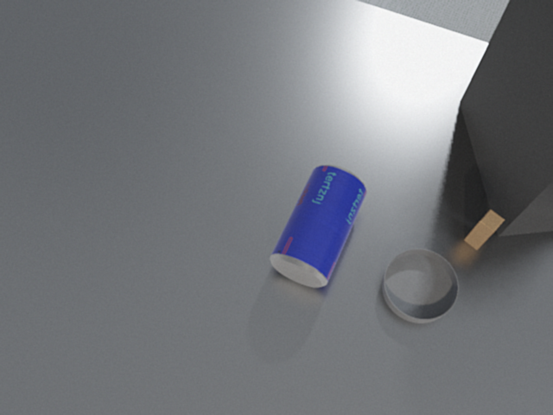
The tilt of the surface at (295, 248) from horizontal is 14°.
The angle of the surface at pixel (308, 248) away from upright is 83°.
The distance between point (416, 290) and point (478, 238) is 8.8 cm.
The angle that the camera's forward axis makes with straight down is 24°.
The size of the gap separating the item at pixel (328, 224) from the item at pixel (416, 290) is 5.2 cm.
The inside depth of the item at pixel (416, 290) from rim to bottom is 1.5 cm.
